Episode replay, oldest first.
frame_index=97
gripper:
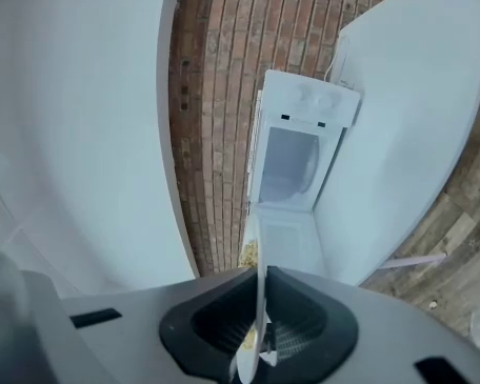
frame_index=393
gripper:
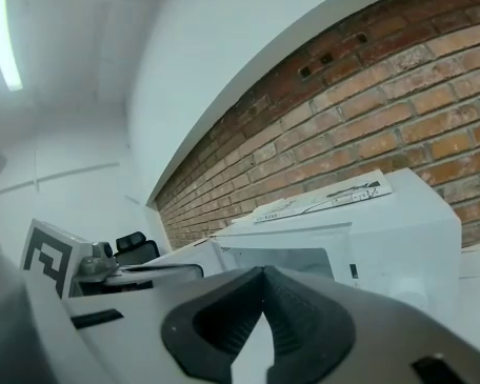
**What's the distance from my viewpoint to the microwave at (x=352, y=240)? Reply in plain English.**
Roughly 12.2 centimeters.

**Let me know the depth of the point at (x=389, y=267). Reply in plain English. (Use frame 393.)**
9.6 centimeters or so.

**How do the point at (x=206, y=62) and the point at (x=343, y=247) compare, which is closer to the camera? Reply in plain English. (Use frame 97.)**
Closer: the point at (x=343, y=247)

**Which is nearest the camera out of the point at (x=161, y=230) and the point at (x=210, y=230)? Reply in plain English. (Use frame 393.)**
The point at (x=210, y=230) is closer.

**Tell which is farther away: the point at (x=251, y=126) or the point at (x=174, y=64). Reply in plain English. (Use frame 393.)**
Farther: the point at (x=174, y=64)

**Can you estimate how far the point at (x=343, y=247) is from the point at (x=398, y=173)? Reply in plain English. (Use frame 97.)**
roughly 22.9 centimeters

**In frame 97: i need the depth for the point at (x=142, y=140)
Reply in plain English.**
I'd say 67.3 centimeters.

